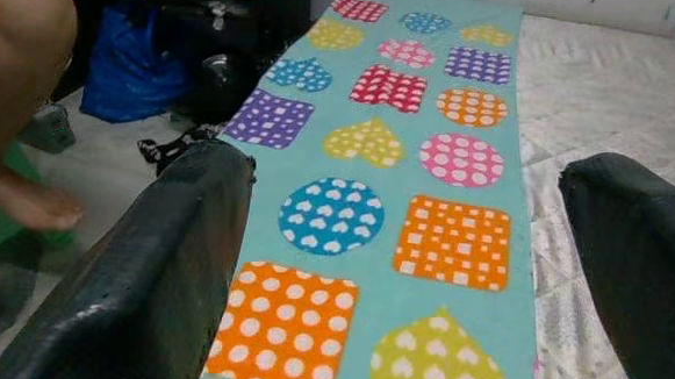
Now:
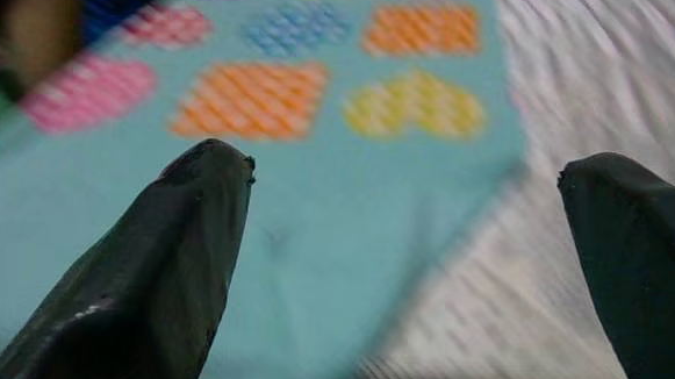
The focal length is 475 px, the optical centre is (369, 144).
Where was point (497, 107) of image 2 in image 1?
out of view
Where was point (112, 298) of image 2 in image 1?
on the gripper
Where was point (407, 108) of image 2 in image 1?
[430, 370]
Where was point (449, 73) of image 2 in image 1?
[475, 319]
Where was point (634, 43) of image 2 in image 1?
hidden
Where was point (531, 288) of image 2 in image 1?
out of view
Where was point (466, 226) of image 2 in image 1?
out of view
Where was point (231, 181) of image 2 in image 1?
on the gripper
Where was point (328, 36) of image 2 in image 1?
[362, 234]
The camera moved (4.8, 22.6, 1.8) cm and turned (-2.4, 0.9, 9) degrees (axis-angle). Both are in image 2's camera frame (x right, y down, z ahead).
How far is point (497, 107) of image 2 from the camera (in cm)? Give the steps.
In image 1: out of view, so can't triangulate
Depth ≈ 45.3 cm
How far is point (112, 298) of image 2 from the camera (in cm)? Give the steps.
In image 1: it moves with the camera, so can't triangulate
Depth ≈ 5.5 cm
